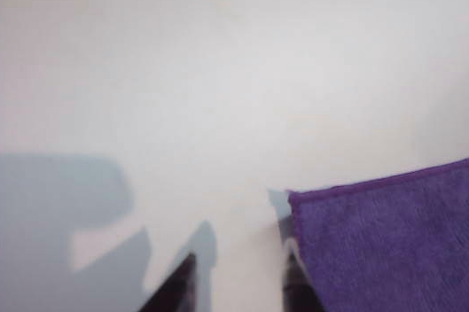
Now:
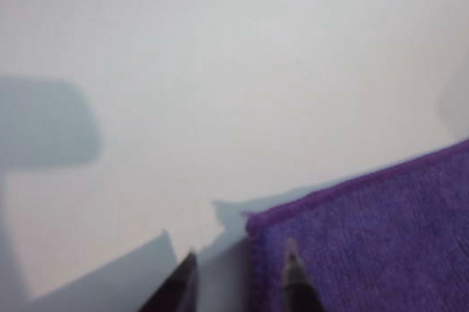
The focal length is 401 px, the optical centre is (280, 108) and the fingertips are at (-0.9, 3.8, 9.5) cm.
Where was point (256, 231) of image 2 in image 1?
[295, 203]
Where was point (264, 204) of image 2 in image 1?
[302, 187]
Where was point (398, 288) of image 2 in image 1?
[405, 264]
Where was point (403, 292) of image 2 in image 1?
[409, 268]
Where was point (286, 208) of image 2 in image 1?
[317, 194]
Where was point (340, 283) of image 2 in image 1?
[357, 254]
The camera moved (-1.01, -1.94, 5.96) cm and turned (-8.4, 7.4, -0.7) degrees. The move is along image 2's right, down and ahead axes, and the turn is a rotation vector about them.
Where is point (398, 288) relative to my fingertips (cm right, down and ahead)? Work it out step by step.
In image 1: (405, 264)
Lens distortion: small
Without the rotation = (405, 264) rotated by (8.4, -7.4, 0.7) degrees = (344, 197)
Parallax in y = 197 - 288 = -91 px
Pixels from centre = 197 - 108 = 89 px
Depth = (focal length * move down - pixels from centre * move ahead) / parallax = (401 * (-1.94) - 89 * 5.96) / (-91) = (-777.94 - 530.44) / (-91) = -1308.38 / (-91) = 14.4 cm
Right of the camera = (x - centre x) * depth / focal length = (398 - 280) * 14.4 / 401 = 4.2 cm
Down from the camera = (y - centre y) * depth / focal length = (288 - 108) * 14.4 / 401 = 6.5 cm
Offset = (right, down, depth) - fingertips = (4.2, 6.5, 14.4) - (-0.9, 3.8, 9.5) = (5.1, 2.7, 4.9) cm
Would the fingertips close on that exact spot? no
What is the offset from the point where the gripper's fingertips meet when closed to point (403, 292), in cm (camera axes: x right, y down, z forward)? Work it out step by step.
In image 1: (409, 268)
Lens distortion: small
Without the rotation = (409, 268) rotated by (8.4, -7.4, 0.7) degrees = (348, 200)
Parallax in y = 200 - 292 = -92 px
Pixels from centre = 200 - 108 = 92 px
Depth = (focal length * move down - pixels from centre * move ahead) / parallax = (401 * (-1.94) - 92 * 5.96) / (-92) = (-777.94 - 548.32) / (-92) = -1326.26 / (-92) = 14.4 cm
Right of the camera = (x - centre x) * depth / focal length = (403 - 280) * 14.4 / 401 = 4.4 cm
Down from the camera = (y - centre y) * depth / focal length = (292 - 108) * 14.4 / 401 = 6.6 cm
Offset = (right, down, depth) - fingertips = (4.4, 6.6, 14.4) - (-0.9, 3.8, 9.5) = (5.3, 2.8, 4.9) cm
Would the fingertips close on that exact spot? no
